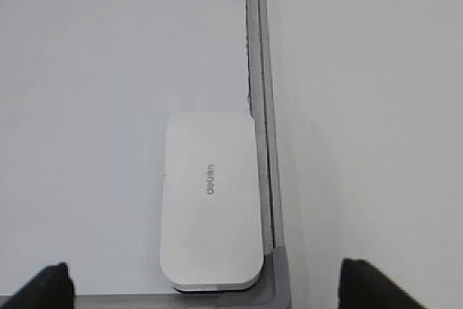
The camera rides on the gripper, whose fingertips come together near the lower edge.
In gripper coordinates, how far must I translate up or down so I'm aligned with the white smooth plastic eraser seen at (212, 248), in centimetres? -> Down by 9.8 centimetres.
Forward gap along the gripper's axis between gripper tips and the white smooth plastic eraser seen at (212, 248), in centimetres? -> 18.1 centimetres.
